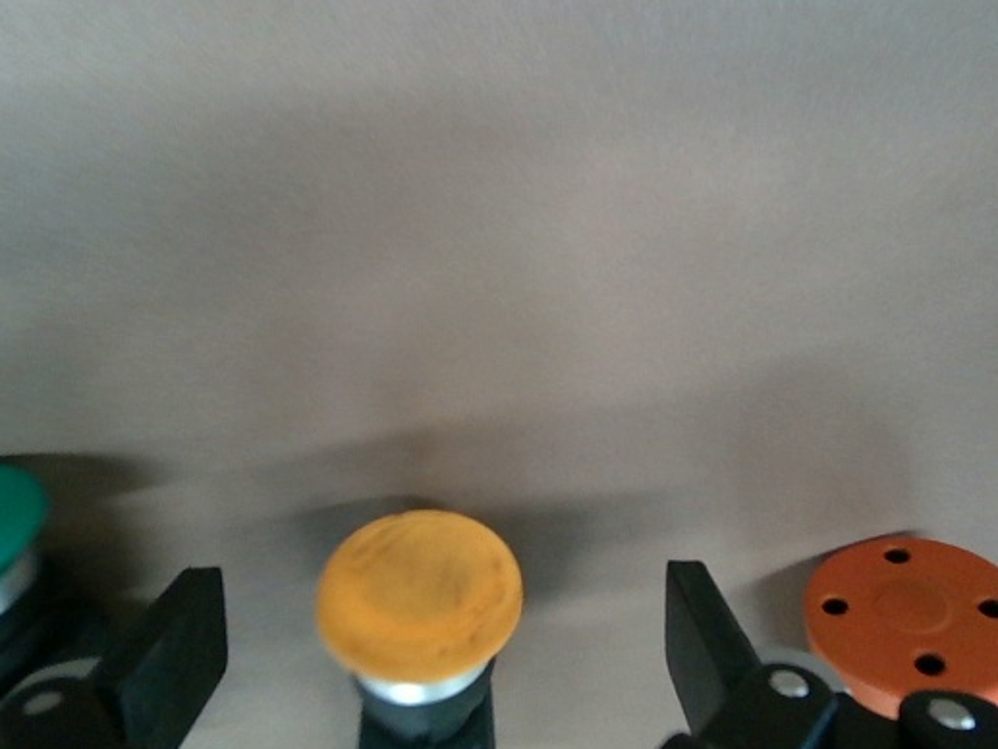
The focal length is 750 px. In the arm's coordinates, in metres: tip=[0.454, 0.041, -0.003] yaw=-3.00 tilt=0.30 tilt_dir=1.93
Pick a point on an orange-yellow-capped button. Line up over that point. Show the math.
Orange-yellow-capped button: at (419, 599)
Where the gripper would land: (449, 580)
Error right in the picture: about -0.005 m
Error up in the picture: about 0.016 m (as if seen from straight overhead; perspective puts the point's pixel below the landing spot)
Picture right, in the arm's axes = (cos(yaw), sin(yaw)) = (cos(-3.00), sin(-3.00)) = (-0.990, -0.141)
Picture up, in the arm's axes = (-sin(yaw), cos(yaw)) = (0.141, -0.990)
Move = error right * picture right + error up * picture up = -0.005 * (-0.990, -0.141) + 0.016 * (0.141, -0.990) = (0.007, -0.015) m
Target = tip + move = (0.454, 0.041) + (0.007, -0.015) = (0.461, 0.026) m
Length of the move = sqrt(0.007^2 + (-0.015)^2) = 0.017 m
Lined up before the move (within 0.02 m)? 0.017 < 0.02, so yes
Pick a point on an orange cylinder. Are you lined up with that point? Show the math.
Orange cylinder: at (908, 616)
Where the gripper would land: (449, 580)
Error right in the picture: about 0.098 m
Error up in the picture: about -0.007 m
Picture right, in the arm's axes = (cos(yaw), sin(yaw)) = (cos(-3.00), sin(-3.00)) = (-0.990, -0.141)
Picture up, in the arm's axes = (-sin(yaw), cos(yaw)) = (0.141, -0.990)
Move = error right * picture right + error up * picture up = 0.098 * (-0.990, -0.141) + (-0.007) * (0.141, -0.990) = (-0.098, -0.007) m
Target = tip + move = (0.454, 0.041) + (-0.098, -0.007) = (0.356, 0.034) m
Length of the move = sqrt((-0.098)^2 + (-0.007)^2) = 0.098 m
Lined up (within 0.02 m)? 0.098 >= 0.02, so no
